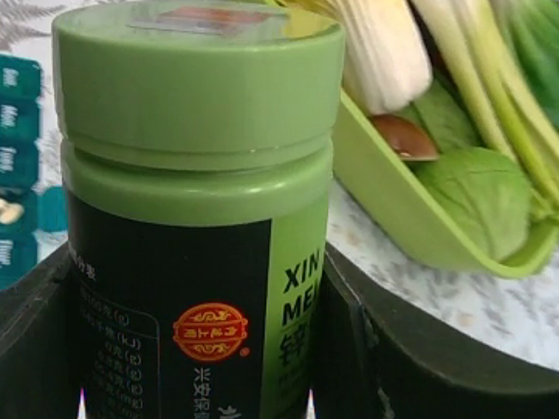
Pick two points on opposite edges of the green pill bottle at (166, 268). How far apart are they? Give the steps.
True size: about 4.4 cm
Endpoints: (75, 268), (321, 268)
Size in pixels = 321 - 75 = 246 px
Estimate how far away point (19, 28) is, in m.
0.419
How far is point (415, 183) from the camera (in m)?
0.431
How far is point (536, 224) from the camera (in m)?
0.508
